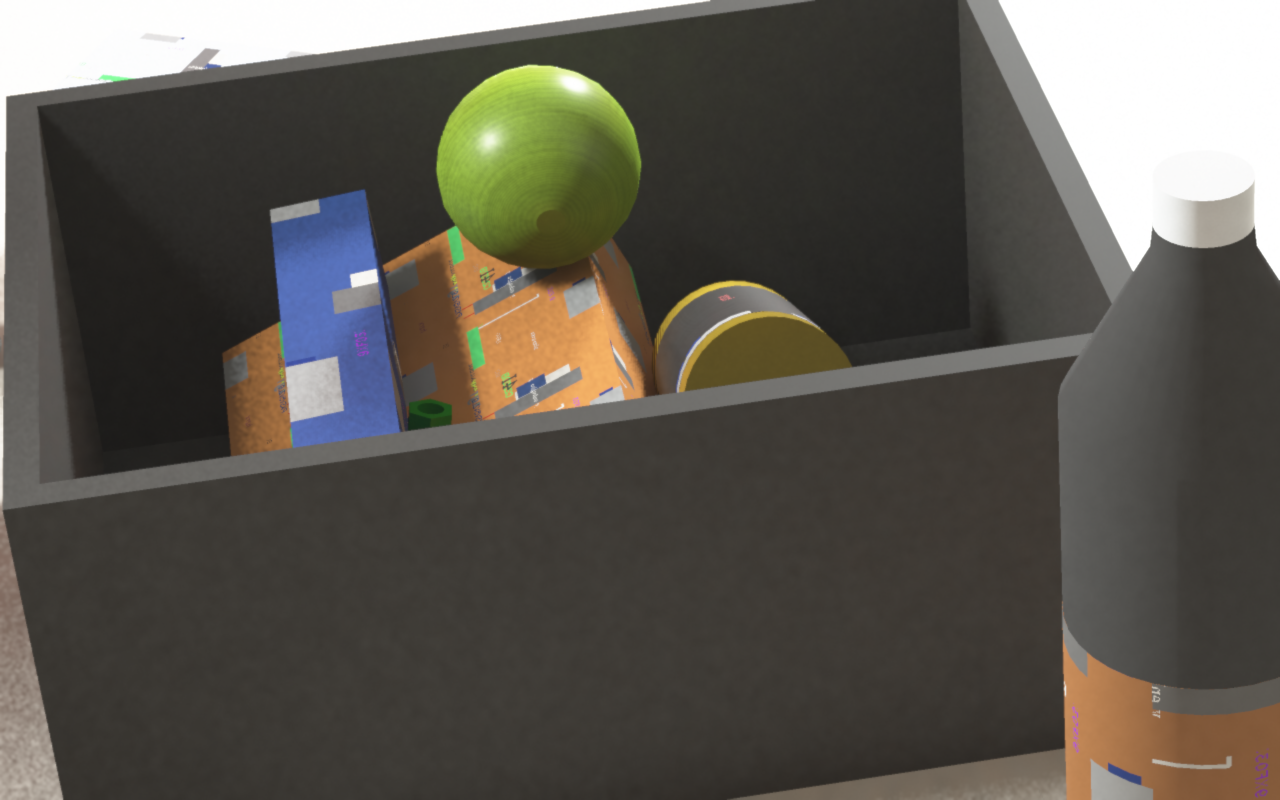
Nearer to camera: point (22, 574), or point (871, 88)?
point (22, 574)
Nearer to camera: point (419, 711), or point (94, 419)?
point (419, 711)
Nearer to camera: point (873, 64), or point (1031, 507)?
point (1031, 507)
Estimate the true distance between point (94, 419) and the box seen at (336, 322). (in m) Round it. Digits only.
0.2
